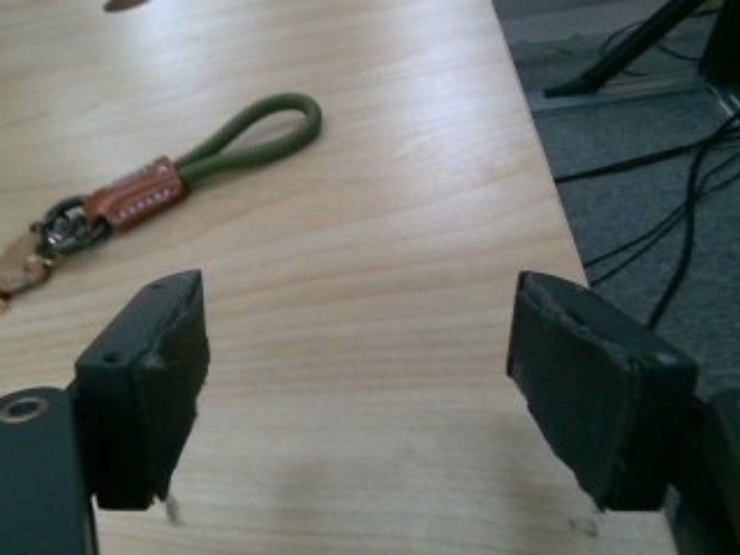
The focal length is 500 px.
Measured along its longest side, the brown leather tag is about 3.8 cm.
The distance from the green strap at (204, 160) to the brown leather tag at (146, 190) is 2.6 cm.
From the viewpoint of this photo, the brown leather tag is 19.8 cm away.
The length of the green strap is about 6.6 cm.
